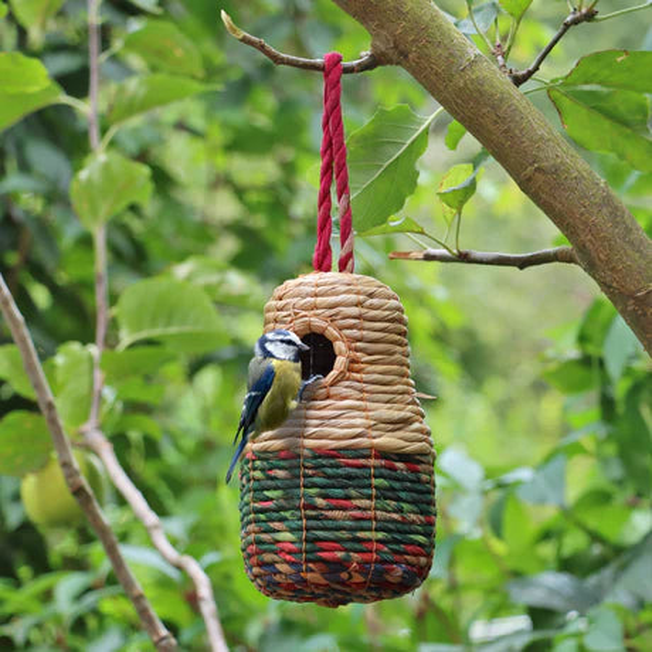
Determine the physical width of the woven straw birdhouse seen at [342, 454]. Round it.
5 inches
who is bigger, the red braided rope or the woven straw birdhouse seen at [342, 454]?
The woven straw birdhouse
What is the true 3D distance from the woven straw birdhouse seen at [342, 454] to the red braided rope seen at [326, 172]? Round it.
8 inches
What's the camera depth reading for the woven straw birdhouse seen at [342, 454]? Round it.
40 inches
